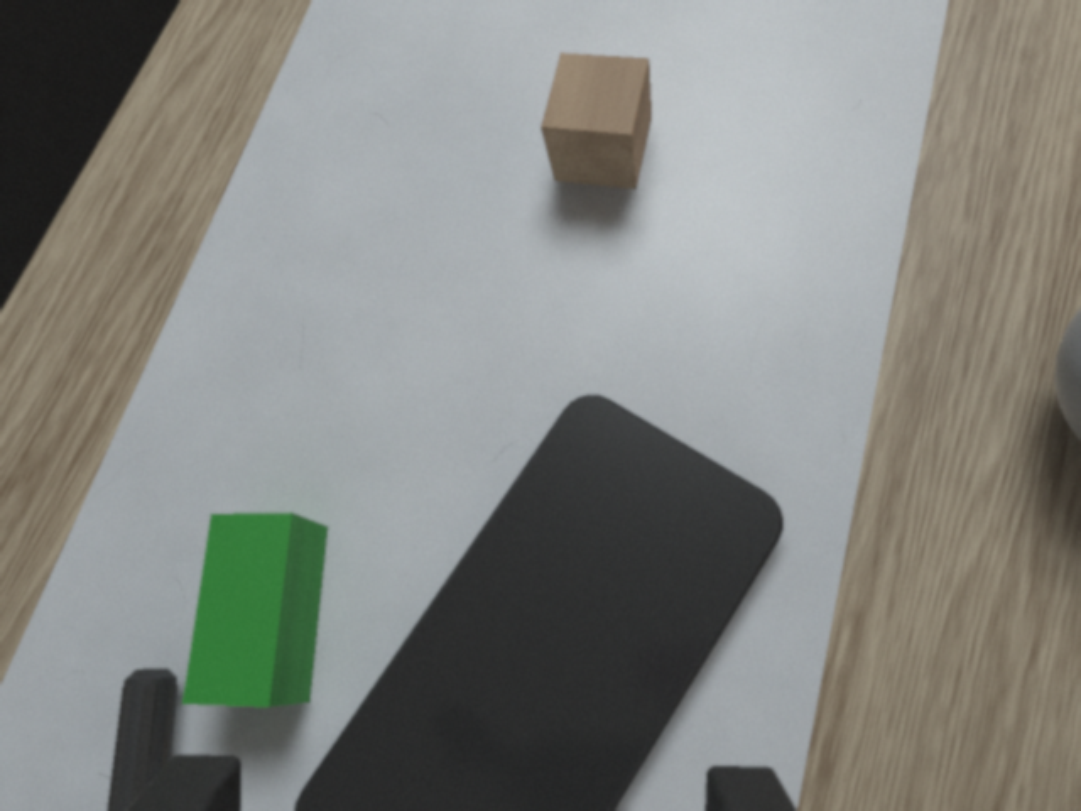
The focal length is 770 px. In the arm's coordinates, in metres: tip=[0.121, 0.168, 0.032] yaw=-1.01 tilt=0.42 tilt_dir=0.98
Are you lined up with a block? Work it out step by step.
Block: pixel (257, 610)
Spot straight below the gripper: (538, 746)
Error right in the picture ≈ -0.081 m
Error up in the picture ≈ 0.035 m
Picture right, in the arm's axes = (cos(yaw), sin(yaw)) = (cos(-1.01), sin(-1.01)) = (0.532, -0.847)
Picture up, in the arm's axes = (-sin(yaw), cos(yaw)) = (0.847, 0.532)
Move = error right · picture right + error up · picture up = -0.081 · (0.532, -0.847) + 0.035 · (0.847, 0.532) = (-0.013, 0.087) m
New position = tip + move = (0.121, 0.168) + (-0.013, 0.087) = (0.108, 0.255) m
Distance to move = √((-0.013)² + 0.087²) = 0.088 m
Lined up (within 0.02 m)? 0.088 ≥ 0.02, so no
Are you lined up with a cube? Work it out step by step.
Cube: pixel (598, 119)
Spot straight below the gripper: (538, 746)
Error right in the picture ≈ 0.020 m
Error up in the picture ≈ 0.192 m
Picture right, in the arm's axes = (cos(yaw), sin(yaw)) = (cos(-1.01), sin(-1.01)) = (0.532, -0.847)
Picture up, in the arm's axes = (-sin(yaw), cos(yaw)) = (0.847, 0.532)
Move = error right · picture right + error up · picture up = 0.020 · (0.532, -0.847) + 0.192 · (0.847, 0.532) = (0.173, 0.085) m
New position = tip + move = (0.121, 0.168) + (0.173, 0.085) = (0.294, 0.253) m
Distance to move = √(0.173² + 0.085²) = 0.193 m
Lined up (within 0.02 m)? 0.193 ≥ 0.02, so no
